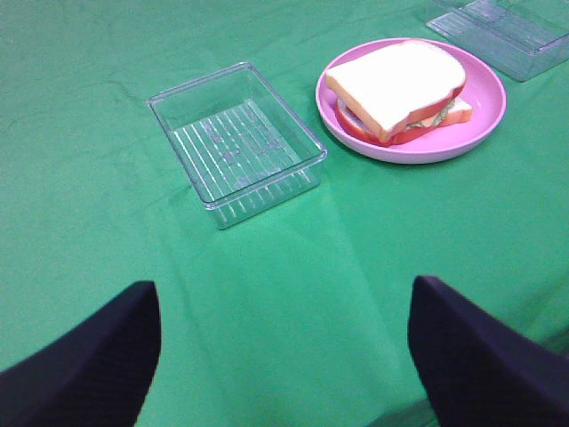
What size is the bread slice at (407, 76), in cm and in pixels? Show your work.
Real size: about 13.5 cm
Opposite edges: (351, 109), (449, 53)
Size in the image = sqrt((449 - 351)^2 + (109 - 53)^2) = 113 px
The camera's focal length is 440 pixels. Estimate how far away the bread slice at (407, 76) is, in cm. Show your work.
Depth = focal length * real size / size in the image = 440 * 13.5 / 113 = 52.6 cm
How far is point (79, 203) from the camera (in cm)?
47.9
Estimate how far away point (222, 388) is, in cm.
34.5
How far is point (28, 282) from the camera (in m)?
0.421
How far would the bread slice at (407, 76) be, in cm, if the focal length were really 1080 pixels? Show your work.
Depth = focal length * real size / size in the image = 1080 * 13.5 / 113 = 129.0 cm
